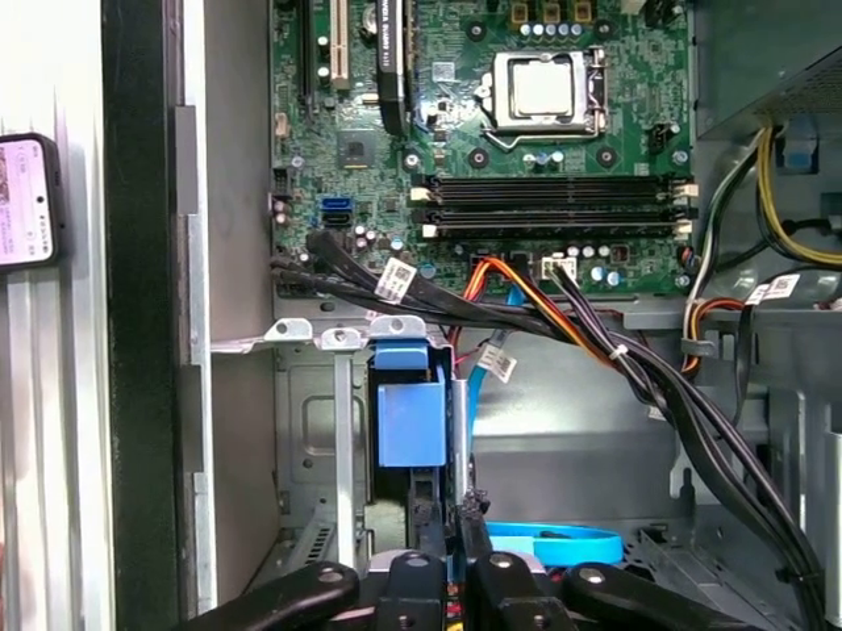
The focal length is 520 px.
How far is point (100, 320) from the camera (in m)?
0.323
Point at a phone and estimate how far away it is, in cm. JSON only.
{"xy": [30, 178], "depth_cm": 30.9}
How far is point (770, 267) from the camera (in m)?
0.311
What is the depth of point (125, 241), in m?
0.148
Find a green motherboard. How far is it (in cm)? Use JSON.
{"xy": [334, 151], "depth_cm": 30.4}
